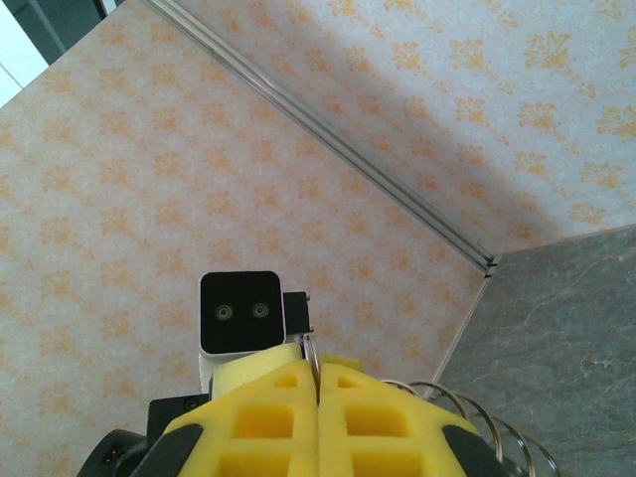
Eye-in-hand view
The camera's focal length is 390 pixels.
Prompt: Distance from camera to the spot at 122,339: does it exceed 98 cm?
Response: no

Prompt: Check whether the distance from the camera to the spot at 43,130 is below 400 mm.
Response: no

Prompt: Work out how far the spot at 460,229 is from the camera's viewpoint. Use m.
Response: ~0.855 m

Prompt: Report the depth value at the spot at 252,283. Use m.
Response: ~0.202 m

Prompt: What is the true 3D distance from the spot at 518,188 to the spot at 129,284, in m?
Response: ~0.698 m

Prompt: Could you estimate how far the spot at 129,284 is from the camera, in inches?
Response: ~27.4 in

